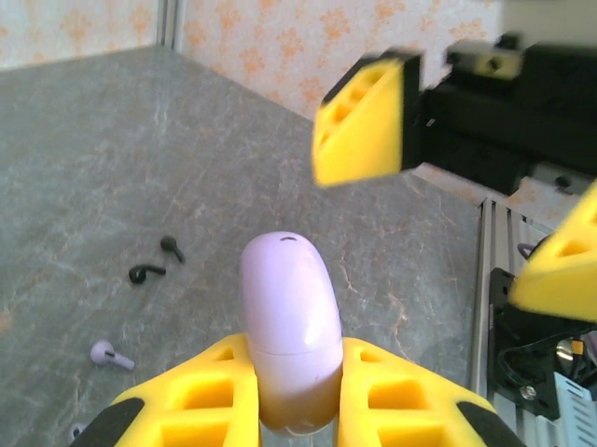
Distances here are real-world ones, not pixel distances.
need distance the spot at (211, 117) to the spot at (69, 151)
222 mm
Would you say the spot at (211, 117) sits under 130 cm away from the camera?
yes
